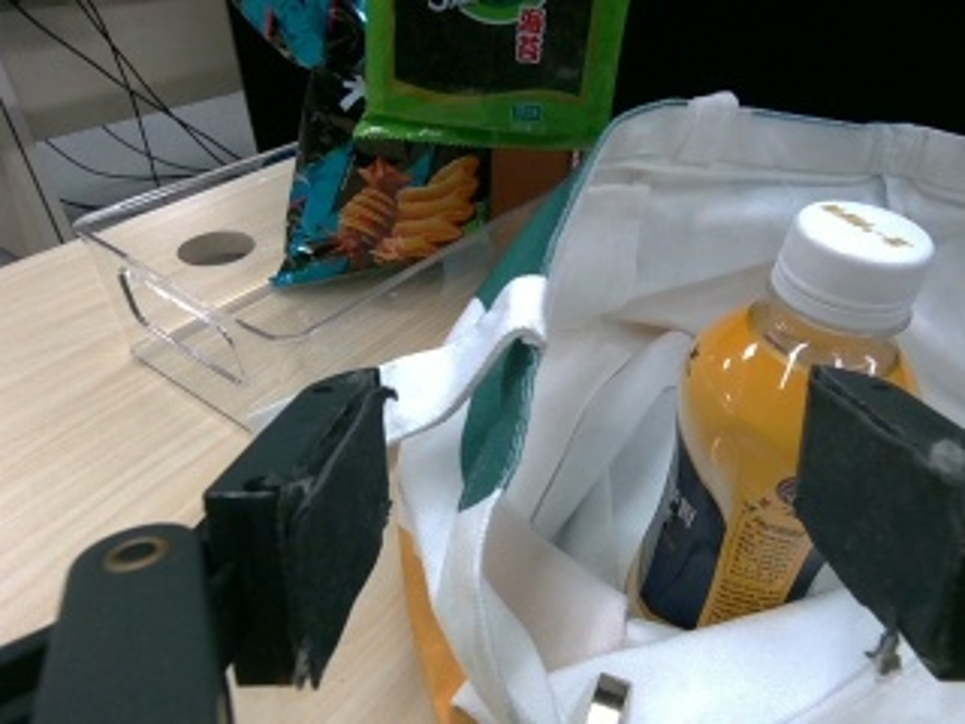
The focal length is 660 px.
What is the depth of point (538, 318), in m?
0.17
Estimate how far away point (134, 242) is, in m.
0.44
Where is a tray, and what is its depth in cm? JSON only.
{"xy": [242, 339], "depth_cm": 25.4}
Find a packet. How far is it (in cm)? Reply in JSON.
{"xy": [493, 70], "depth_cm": 30.0}
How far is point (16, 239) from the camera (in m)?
1.50
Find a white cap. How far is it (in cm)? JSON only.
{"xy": [854, 251], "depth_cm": 13.3}
